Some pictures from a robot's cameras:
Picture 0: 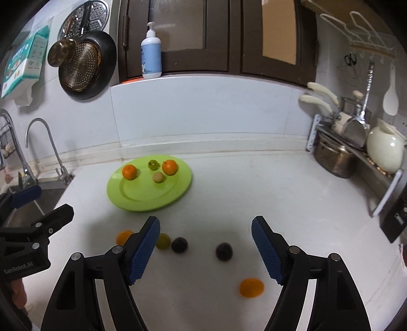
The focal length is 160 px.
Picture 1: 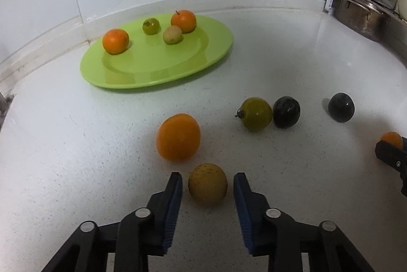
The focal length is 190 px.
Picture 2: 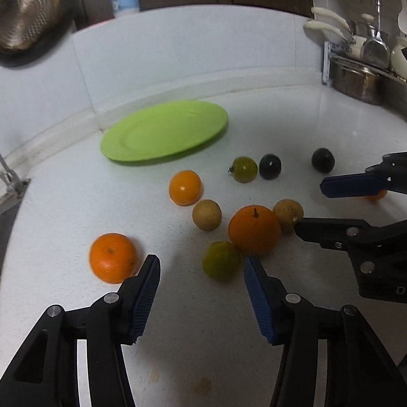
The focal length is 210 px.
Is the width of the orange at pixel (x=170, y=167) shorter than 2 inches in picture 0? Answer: Yes.
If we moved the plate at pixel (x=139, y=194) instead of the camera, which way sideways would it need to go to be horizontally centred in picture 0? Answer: right
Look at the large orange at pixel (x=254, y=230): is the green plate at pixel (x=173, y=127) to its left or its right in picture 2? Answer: left
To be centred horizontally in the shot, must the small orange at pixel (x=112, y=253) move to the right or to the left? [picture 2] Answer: right
